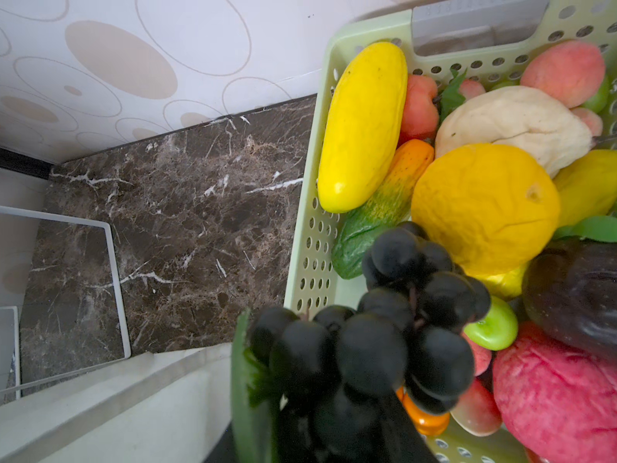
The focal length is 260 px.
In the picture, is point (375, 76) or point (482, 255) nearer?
point (482, 255)

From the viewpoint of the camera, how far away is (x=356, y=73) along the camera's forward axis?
18.4 centimetres

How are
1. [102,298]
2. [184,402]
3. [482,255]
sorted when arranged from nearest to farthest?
[482,255] → [184,402] → [102,298]

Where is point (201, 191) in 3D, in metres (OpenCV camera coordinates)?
(-0.146, -0.052, 0.362)

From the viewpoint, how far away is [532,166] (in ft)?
0.367

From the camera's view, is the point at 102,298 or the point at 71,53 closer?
the point at 71,53

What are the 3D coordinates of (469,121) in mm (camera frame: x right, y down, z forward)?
(108, -69, 167)

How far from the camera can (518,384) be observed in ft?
0.459

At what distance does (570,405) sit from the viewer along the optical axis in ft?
0.409

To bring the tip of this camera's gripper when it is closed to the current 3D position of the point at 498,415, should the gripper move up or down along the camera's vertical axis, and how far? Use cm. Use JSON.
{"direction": "down", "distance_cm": 6.5}

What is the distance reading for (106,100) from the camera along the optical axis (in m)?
0.376

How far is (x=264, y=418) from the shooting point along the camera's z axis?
7.0 cm

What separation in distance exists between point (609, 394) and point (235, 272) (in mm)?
307

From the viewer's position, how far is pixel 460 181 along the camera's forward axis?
4.72 inches

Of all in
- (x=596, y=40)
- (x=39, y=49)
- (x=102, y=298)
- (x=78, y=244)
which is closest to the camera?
(x=596, y=40)

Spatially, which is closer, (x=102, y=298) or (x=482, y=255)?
(x=482, y=255)

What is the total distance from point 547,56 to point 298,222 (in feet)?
0.640

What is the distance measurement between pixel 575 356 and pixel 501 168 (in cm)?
10.5

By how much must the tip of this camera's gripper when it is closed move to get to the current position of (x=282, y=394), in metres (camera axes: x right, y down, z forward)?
(-0.011, -0.006, -0.020)

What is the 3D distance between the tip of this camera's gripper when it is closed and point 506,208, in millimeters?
104

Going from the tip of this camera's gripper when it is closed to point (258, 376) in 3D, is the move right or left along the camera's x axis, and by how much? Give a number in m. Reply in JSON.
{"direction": "left", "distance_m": 0.018}

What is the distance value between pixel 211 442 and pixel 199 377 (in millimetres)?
54

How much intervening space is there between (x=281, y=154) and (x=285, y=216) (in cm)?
7.3

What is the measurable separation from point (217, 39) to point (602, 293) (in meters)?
0.348

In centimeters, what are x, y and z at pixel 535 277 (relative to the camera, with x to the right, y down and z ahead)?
(12.2, 2.3, 13.2)

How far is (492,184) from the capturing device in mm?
112

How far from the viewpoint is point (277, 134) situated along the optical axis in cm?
32.0
